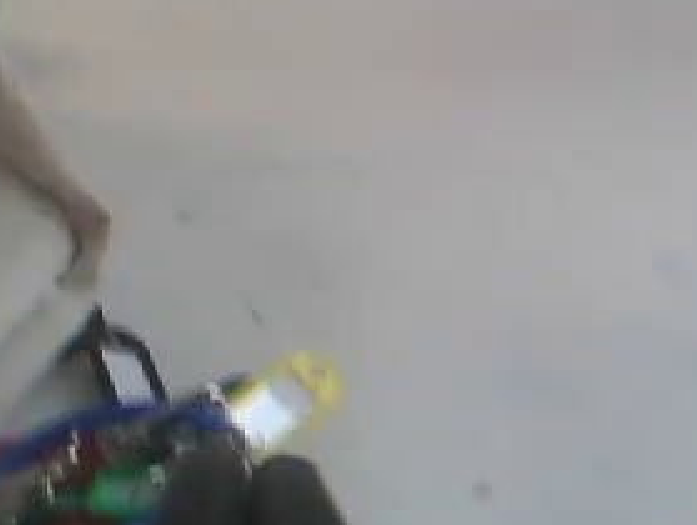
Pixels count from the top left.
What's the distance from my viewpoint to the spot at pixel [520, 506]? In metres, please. 0.356 m.
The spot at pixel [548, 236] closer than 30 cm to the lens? No.
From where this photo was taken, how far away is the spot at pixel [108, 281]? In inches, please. 17.0 in.
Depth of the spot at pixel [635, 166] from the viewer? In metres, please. 0.525 m.
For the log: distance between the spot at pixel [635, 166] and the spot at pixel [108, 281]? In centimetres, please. 22.9 cm.
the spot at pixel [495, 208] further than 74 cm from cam No.
